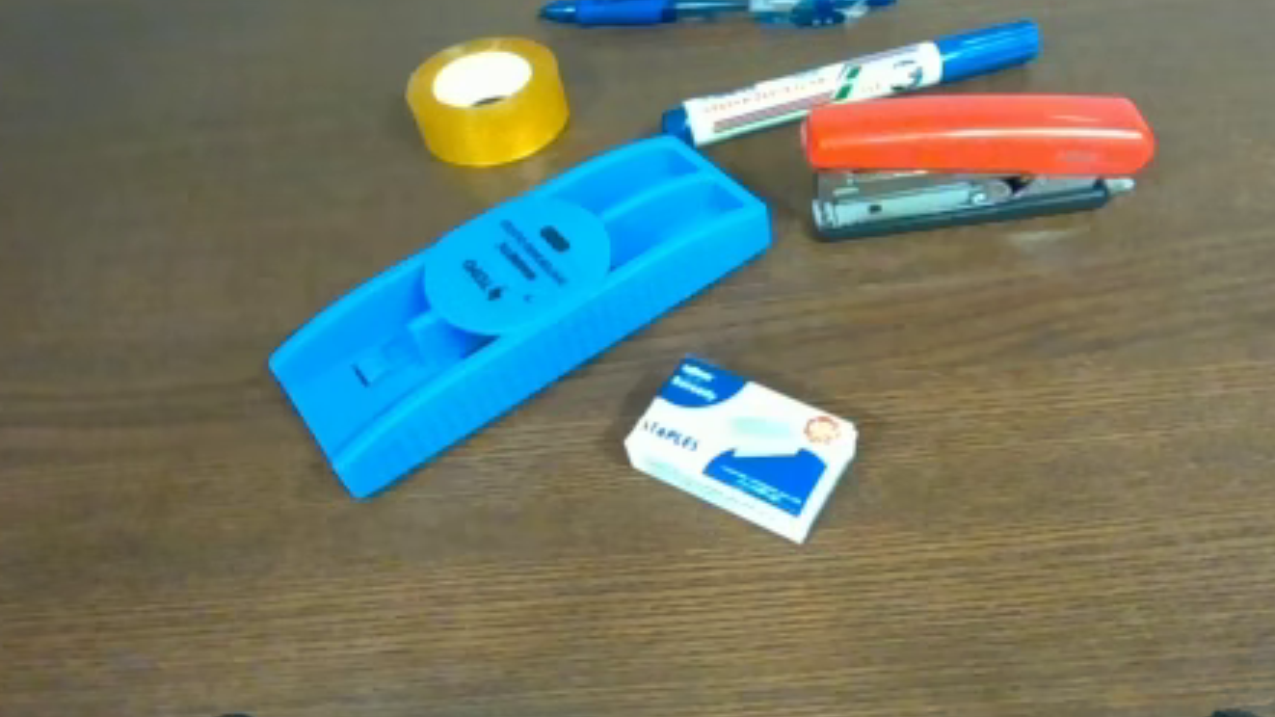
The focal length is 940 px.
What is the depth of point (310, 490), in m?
0.257
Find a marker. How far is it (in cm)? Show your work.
Location: (715, 119)
Edges: (663, 131), (1035, 35)
Apparent size = √((1035 − 663)² + (131 − 35)²) = 384 px
Actual size ≈ 13.8 cm
Distance from the camera = focal length × actual size / apparent size = 940 × 13.8 / 384 = 33.8 cm
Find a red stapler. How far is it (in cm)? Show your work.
Location: (932, 163)
Edges: (974, 96), (988, 217)
Apparent size = √((988 − 974)² + (217 − 96)²) = 122 px
Actual size ≈ 3.7 cm
Distance from the camera = focal length × actual size / apparent size = 940 × 3.7 / 122 = 28.5 cm
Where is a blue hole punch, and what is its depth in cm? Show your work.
Location: (438, 345)
Edges: (307, 427), (719, 170)
Apparent size = √((719 − 307)² + (427 − 170)²) = 486 px
Actual size ≈ 14.0 cm
Distance from the camera = focal length × actual size / apparent size = 940 × 14.0 / 486 = 27.1 cm
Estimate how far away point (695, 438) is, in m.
0.237
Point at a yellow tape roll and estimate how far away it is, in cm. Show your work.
Location: (490, 105)
Edges: (418, 119), (558, 84)
Apparent size = √((558 − 418)² + (119 − 84)²) = 144 px
Actual size ≈ 5.1 cm
Distance from the camera = focal length × actual size / apparent size = 940 × 5.1 / 144 = 33.3 cm
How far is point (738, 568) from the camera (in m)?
0.232
